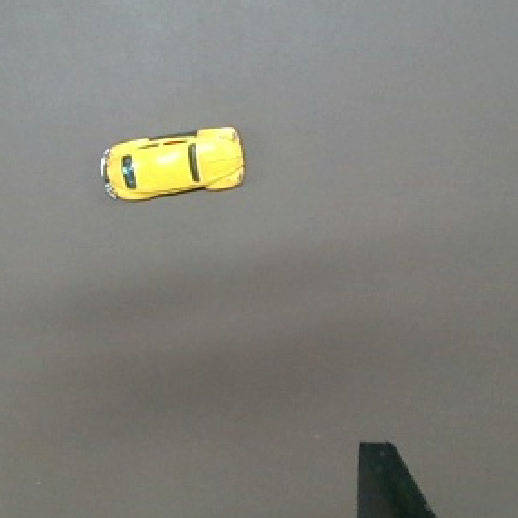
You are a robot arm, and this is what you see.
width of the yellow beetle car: 4.5 centimetres
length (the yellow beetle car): 10.9 centimetres
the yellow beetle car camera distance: 53.5 centimetres
